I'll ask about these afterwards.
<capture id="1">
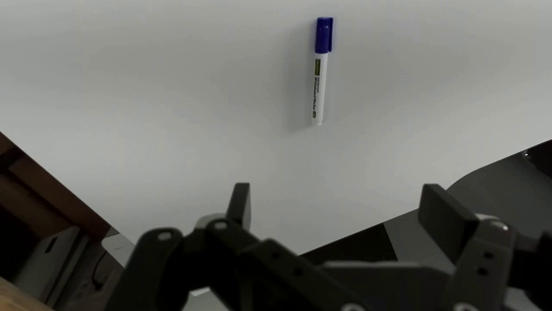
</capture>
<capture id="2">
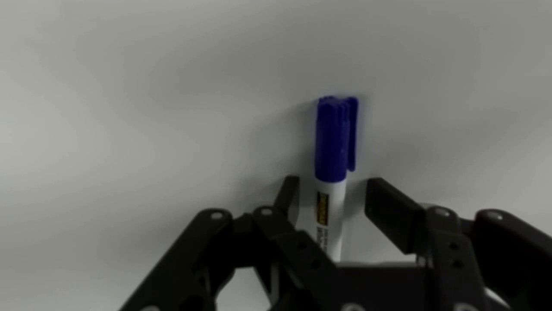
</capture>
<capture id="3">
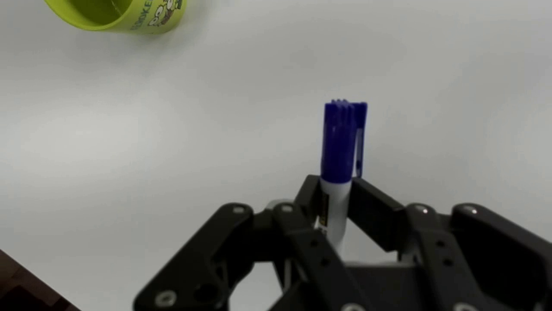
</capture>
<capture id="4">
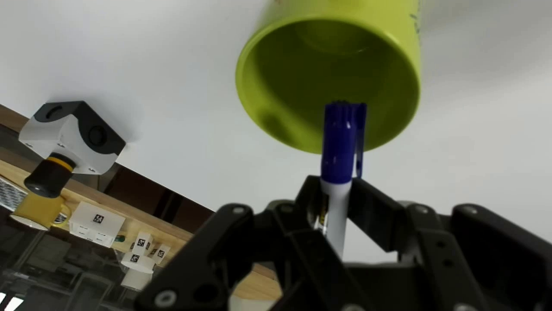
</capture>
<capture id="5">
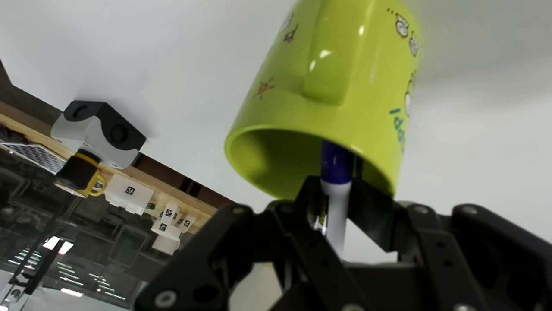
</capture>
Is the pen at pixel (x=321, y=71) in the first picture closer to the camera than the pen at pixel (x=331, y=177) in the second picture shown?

No.

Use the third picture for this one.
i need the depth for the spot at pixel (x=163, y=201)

About 40.0 cm.

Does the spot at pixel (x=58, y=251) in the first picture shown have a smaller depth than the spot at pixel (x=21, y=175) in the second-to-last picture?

No.

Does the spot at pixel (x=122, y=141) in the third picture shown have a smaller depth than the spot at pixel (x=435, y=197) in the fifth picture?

No.

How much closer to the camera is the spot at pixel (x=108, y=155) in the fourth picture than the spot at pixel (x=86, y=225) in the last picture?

436.6 cm.

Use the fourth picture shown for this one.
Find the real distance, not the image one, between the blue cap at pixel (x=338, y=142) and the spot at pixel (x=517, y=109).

About 18.5 cm.

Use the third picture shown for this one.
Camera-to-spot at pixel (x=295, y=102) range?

About 34.2 cm.

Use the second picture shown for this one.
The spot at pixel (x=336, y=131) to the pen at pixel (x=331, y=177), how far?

About 2.3 cm.

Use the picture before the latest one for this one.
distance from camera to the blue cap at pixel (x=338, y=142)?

About 14.4 cm.

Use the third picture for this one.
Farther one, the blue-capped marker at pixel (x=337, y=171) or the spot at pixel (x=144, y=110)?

The spot at pixel (x=144, y=110).

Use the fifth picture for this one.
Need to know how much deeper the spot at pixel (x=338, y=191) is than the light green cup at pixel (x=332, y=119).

About 3.2 cm.

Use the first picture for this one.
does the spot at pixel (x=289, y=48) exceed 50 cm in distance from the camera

No.

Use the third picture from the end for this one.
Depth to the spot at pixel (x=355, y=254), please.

About 37.8 cm.

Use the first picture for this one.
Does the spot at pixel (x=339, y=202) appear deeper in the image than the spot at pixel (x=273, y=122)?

Yes.

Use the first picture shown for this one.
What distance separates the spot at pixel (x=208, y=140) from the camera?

About 44.8 cm.

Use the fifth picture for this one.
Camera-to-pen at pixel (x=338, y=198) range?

About 15.3 cm.

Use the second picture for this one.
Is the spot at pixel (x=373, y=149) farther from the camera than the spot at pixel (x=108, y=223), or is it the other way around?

The spot at pixel (x=108, y=223).

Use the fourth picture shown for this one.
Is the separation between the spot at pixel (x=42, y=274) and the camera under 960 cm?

Yes.

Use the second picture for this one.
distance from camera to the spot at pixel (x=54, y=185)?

About 16.9 cm.

